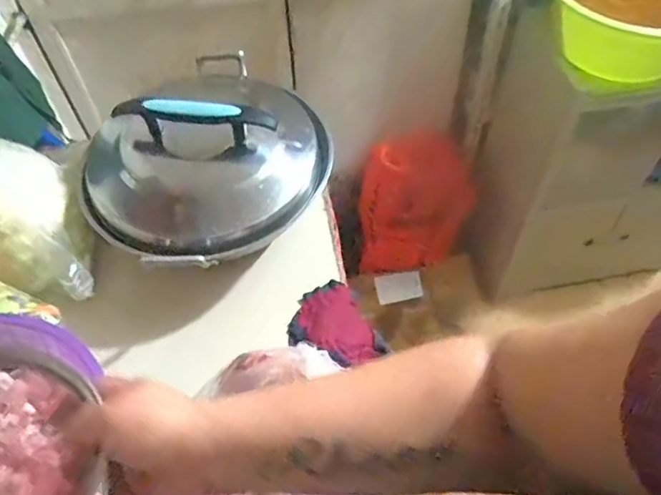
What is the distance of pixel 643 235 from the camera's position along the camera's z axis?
1.625 meters

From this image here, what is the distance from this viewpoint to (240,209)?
31.67 inches

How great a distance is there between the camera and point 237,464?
0.349 m

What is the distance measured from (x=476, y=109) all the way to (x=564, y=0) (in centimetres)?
49.5

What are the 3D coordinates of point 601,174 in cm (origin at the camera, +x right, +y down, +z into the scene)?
(75.2, -20.3, 146.7)

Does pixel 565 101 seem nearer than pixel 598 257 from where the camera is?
Yes

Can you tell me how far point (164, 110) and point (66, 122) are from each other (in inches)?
33.61

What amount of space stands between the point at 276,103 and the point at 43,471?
0.568 metres

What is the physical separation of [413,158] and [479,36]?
0.352 metres

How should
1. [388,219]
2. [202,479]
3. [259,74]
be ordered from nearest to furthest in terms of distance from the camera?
[202,479] → [259,74] → [388,219]

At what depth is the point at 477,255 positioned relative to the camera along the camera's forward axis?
5.743 feet

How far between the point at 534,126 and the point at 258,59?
731 millimetres

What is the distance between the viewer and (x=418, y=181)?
1.545m

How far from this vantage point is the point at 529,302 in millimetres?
1833

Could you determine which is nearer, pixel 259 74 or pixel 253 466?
pixel 253 466

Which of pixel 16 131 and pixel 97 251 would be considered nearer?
pixel 97 251

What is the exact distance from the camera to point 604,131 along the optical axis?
1323 millimetres

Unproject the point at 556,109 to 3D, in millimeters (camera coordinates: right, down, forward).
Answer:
(549, -334, 1285)

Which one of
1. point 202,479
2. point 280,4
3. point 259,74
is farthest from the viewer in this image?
point 259,74

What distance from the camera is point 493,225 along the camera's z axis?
1.664 metres

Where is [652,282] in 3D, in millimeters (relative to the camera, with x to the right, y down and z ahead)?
(1042, 112, 1717)

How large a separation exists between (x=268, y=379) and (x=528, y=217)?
4.170 feet

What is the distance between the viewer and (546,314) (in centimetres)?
182.7
